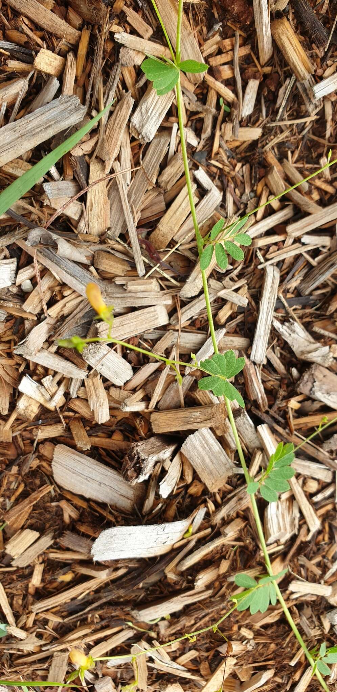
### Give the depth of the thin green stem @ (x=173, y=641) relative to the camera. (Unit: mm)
216 millimetres.

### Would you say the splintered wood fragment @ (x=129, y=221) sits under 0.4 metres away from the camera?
Yep.

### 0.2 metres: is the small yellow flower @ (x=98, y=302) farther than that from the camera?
Nope.

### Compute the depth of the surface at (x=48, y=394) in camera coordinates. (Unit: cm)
22.0 centimetres.

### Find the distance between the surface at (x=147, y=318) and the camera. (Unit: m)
0.216 metres.

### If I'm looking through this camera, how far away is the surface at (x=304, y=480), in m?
0.234 metres.

